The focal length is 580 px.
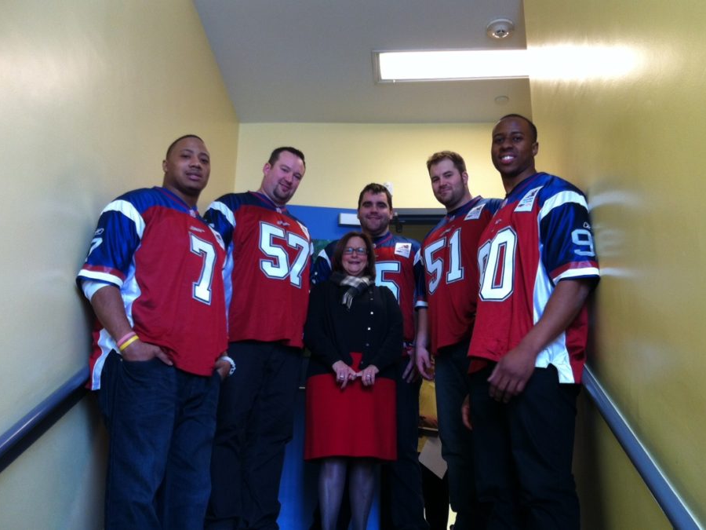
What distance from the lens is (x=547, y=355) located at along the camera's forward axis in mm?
1734

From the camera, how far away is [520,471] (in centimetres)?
166

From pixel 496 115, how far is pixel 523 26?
1.13 m

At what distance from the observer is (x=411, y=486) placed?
2456 millimetres

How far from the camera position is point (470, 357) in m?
2.10

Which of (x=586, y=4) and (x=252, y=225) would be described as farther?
(x=252, y=225)

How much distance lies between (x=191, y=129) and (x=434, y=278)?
1936mm

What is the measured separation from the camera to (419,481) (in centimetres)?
248

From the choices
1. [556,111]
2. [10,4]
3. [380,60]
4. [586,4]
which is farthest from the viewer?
[380,60]

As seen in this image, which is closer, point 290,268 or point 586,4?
point 586,4

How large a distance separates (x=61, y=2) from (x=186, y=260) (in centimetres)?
97

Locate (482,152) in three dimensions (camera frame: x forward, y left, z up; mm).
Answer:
(4843, -1098, 947)

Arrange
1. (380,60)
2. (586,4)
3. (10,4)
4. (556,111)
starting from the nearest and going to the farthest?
(10,4), (586,4), (556,111), (380,60)

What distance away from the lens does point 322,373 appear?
95.4 inches

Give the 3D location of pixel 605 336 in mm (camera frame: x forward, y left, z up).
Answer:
(1759, -779, -221)

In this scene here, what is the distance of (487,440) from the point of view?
1.86 m

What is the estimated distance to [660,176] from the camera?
1.37m

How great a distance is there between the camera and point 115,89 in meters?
2.44

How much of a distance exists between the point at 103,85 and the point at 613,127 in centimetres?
190

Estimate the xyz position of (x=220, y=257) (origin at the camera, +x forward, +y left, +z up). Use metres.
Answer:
(2.30, 0.52, 0.03)

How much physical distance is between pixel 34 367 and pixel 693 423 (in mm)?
1759

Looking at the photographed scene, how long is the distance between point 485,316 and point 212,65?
10.2ft
